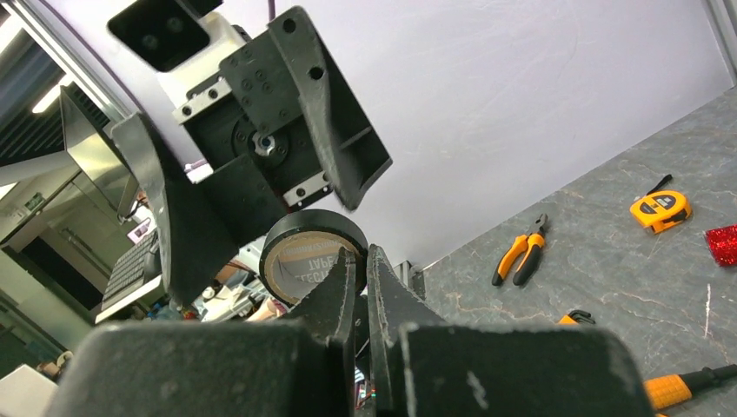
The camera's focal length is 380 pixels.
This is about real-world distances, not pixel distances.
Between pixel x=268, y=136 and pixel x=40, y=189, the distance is one hundred ninety inches.
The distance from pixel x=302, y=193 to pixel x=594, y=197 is twenty-two inches.
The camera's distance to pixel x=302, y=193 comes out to ten inches.
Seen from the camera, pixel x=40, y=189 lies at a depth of one hundred forty-nine inches.
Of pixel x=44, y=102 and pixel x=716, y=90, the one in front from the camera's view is pixel x=716, y=90.
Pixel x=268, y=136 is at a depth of nine inches.
